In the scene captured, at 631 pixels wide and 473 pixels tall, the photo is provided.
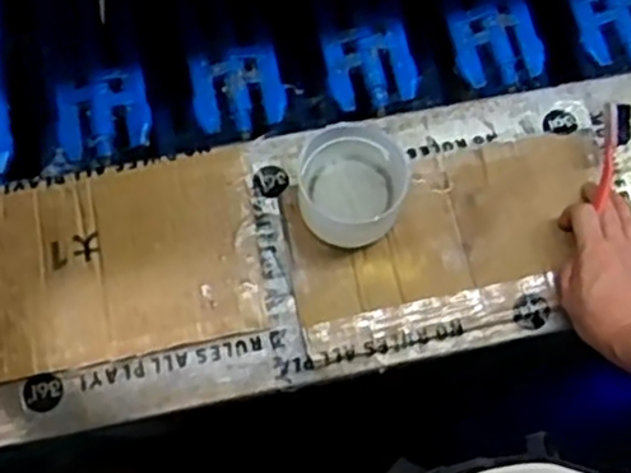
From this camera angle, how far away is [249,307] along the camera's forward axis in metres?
0.739

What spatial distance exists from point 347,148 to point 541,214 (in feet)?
0.631

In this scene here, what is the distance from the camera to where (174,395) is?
0.723 m

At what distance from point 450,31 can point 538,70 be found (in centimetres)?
10.2

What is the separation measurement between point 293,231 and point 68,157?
0.792ft

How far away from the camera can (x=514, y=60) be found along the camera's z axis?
2.724 ft

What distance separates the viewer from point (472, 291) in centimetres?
74.1

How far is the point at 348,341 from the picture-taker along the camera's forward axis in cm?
72.9

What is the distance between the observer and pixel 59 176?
77.0cm

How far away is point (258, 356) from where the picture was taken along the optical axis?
733 mm

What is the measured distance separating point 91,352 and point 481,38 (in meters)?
0.491

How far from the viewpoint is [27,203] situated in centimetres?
76.4

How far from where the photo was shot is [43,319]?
0.740 m

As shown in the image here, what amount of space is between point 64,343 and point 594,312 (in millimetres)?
453

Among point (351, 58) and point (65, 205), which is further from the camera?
point (351, 58)

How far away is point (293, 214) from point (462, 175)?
6.43 inches

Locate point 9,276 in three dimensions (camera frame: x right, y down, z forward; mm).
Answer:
(-272, 34, 749)

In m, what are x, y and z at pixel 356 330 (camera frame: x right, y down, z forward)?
(0.037, 0.082, 0.732)

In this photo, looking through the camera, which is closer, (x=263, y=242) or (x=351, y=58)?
(x=263, y=242)

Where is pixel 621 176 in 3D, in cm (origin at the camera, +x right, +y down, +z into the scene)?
(29.4, -5.8, 77.2)
